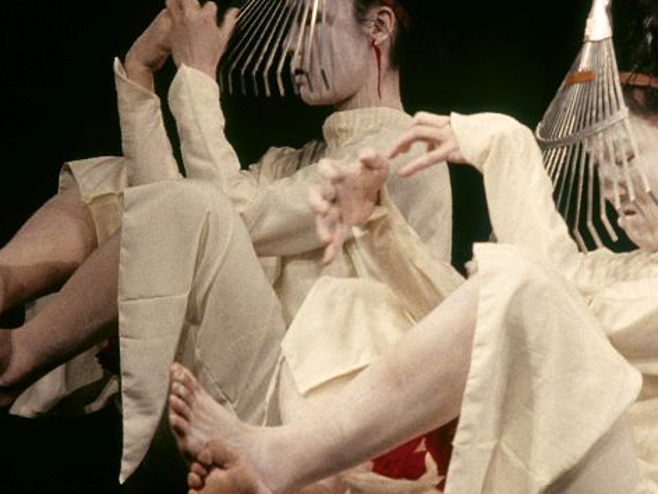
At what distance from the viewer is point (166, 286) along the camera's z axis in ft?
20.2

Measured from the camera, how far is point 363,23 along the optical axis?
6491 millimetres

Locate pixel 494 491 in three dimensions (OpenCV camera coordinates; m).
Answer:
(0.15, 0.23, 4.67)

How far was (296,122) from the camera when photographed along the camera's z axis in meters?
8.82

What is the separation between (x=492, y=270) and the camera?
4580 millimetres

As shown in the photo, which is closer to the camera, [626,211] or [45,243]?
[626,211]

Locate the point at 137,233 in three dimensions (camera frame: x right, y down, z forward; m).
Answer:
(-0.24, -0.02, 6.17)

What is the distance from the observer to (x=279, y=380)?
15.8ft

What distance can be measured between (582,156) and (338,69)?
1.07 meters

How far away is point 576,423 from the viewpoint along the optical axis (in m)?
4.63

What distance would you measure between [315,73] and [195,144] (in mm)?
191

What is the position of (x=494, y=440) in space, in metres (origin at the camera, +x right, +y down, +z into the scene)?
(0.15, 0.18, 4.62)

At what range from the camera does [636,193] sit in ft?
17.2

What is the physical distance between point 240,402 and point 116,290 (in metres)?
0.28

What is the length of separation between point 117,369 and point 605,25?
5.55 feet

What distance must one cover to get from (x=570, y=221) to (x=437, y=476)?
10.1ft

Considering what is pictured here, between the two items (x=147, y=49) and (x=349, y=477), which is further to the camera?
(x=147, y=49)

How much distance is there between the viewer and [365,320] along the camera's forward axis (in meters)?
5.10

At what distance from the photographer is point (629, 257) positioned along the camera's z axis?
17.6ft

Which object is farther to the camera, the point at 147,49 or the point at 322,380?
the point at 147,49

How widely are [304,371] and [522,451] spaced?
0.46 m
